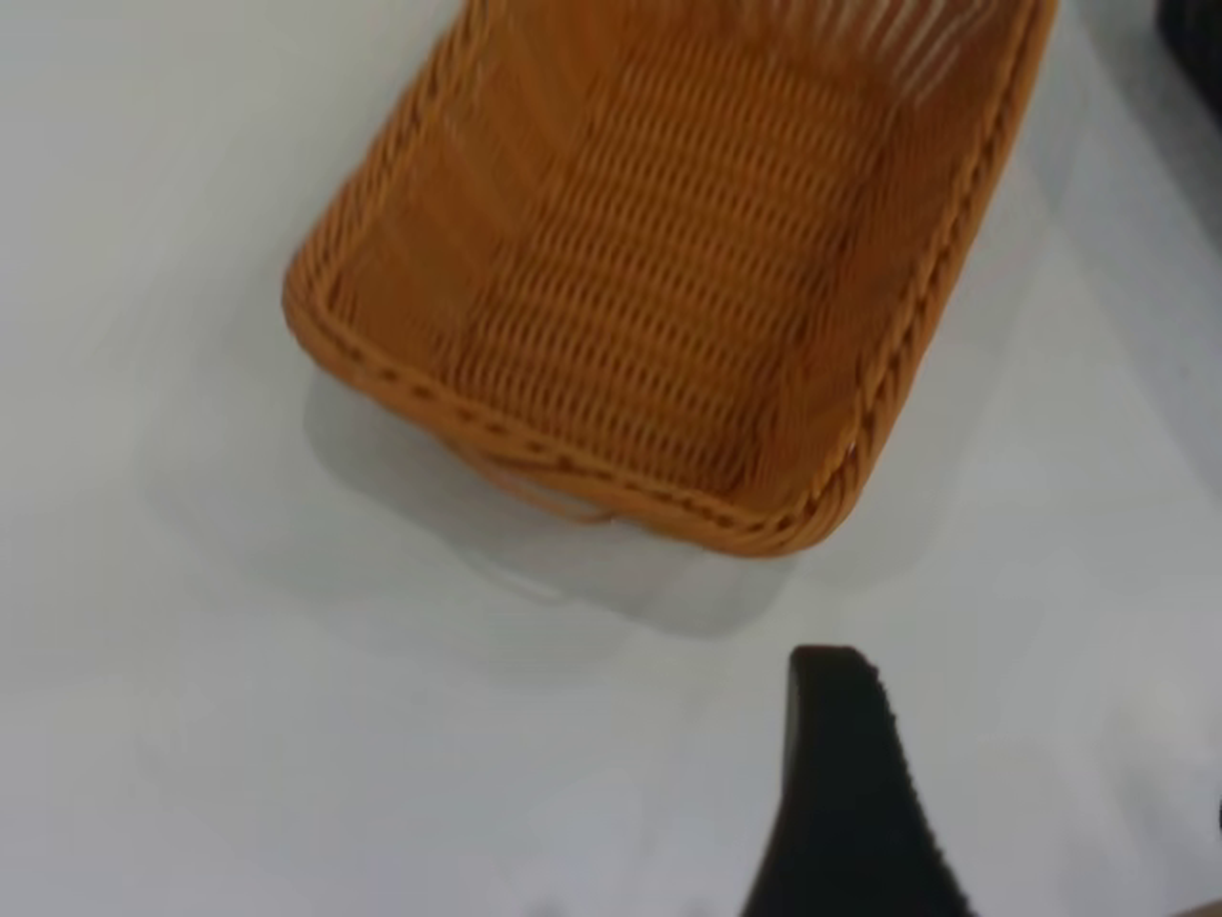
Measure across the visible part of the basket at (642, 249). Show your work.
Actual span ≈ 20.1 cm
Edges: (408, 90), (940, 312)
Span in pixels = √((940 − 408)² + (312 − 90)²) = 576 px
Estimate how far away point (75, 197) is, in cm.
49.9
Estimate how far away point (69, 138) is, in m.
0.511
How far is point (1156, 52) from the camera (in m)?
0.557
